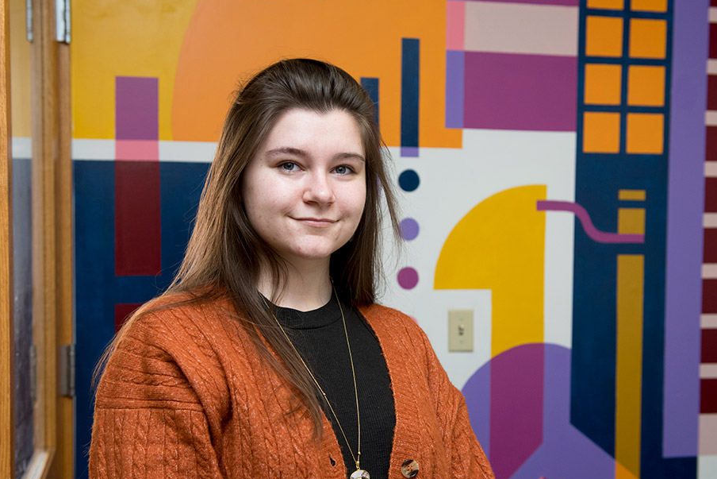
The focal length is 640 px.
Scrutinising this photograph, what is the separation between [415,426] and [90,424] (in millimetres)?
925

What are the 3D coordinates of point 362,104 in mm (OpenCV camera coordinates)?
(6, -231, 1108)

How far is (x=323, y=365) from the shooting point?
1053mm

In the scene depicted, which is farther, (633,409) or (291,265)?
(633,409)

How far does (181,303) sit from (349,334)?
0.30 metres

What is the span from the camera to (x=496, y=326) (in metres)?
1.77

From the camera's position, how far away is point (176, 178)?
1.61m

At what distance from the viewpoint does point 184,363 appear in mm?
898

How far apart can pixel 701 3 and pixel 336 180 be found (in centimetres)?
143

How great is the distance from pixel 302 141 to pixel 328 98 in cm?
10

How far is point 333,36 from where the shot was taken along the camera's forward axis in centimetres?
168

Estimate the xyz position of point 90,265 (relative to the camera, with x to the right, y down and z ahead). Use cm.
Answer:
(-67, 7, 158)

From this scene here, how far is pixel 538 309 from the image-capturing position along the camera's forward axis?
1799mm

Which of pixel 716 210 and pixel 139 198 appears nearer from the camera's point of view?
pixel 139 198

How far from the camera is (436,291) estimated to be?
1746mm

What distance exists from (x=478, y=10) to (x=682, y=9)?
1.96 ft

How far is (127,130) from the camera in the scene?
1.58m

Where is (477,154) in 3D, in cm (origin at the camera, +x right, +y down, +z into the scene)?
(32, -23, 176)

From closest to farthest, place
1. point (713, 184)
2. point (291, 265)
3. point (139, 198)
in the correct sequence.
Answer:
point (291, 265), point (139, 198), point (713, 184)

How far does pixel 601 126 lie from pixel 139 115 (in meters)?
1.24

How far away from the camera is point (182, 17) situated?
1.60m

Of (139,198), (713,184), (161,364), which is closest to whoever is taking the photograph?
(161,364)

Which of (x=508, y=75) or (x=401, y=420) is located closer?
(x=401, y=420)
